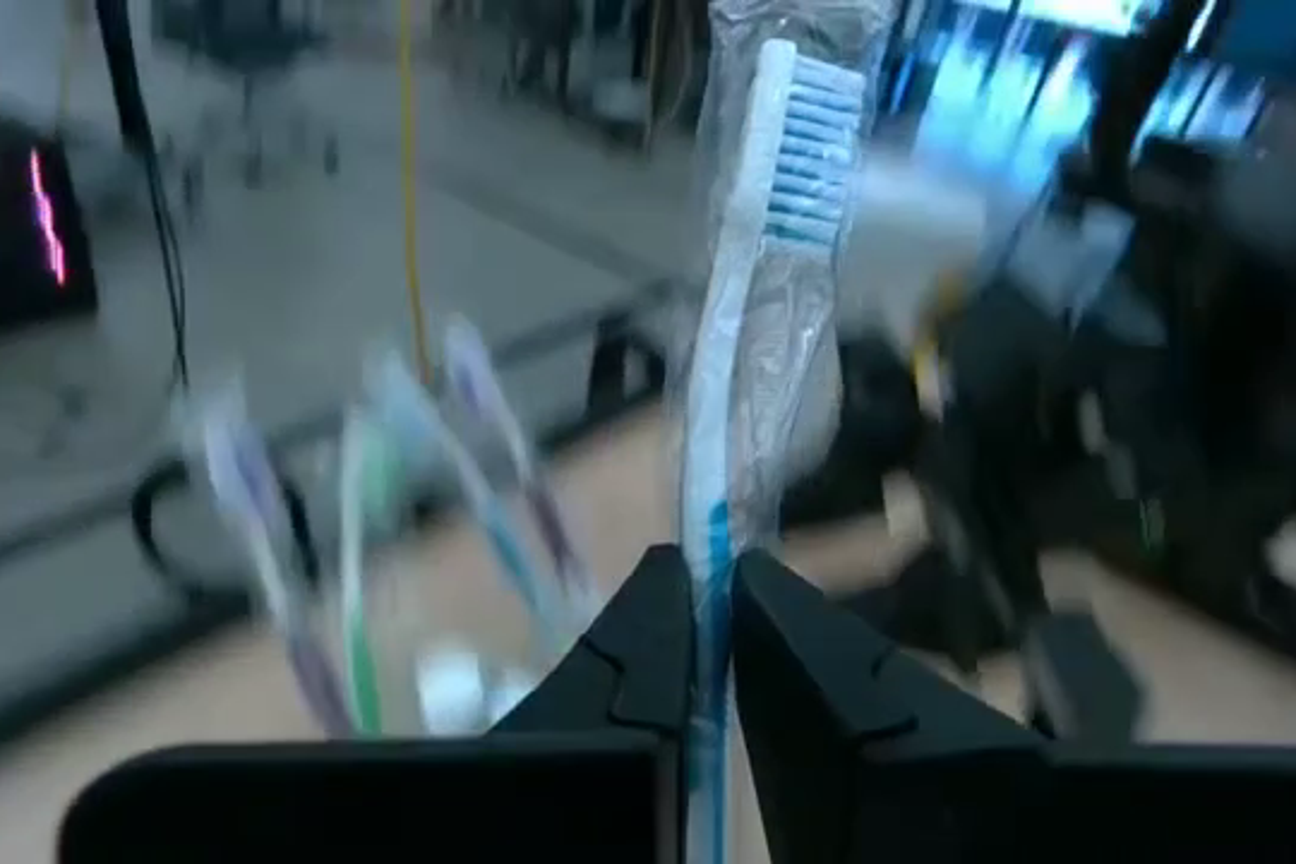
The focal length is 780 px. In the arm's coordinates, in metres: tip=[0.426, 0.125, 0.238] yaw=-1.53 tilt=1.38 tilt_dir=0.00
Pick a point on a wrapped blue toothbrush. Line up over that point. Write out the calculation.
Wrapped blue toothbrush: at (757, 265)
Where the gripper would land: (709, 575)
Error right in the picture ≈ 0.001 m
Error up in the picture ≈ 0.027 m
Picture right, in the arm's axes = (cos(yaw), sin(yaw)) = (cos(-1.53), sin(-1.53)) = (0.041, -0.999)
Picture up, in the arm's axes = (-sin(yaw), cos(yaw)) = (0.999, 0.041)
Move = error right · picture right + error up · picture up = 0.001 · (0.041, -0.999) + 0.027 · (0.999, 0.041) = (0.027, 0.000) m
Goal = tip + move = (0.426, 0.125) + (0.027, 0.000) = (0.453, 0.125) m
Distance to move = √(0.027² + 0.000²) = 0.027 m
Lined up already (within 0.02 m)? 0.027 ≥ 0.02, so no
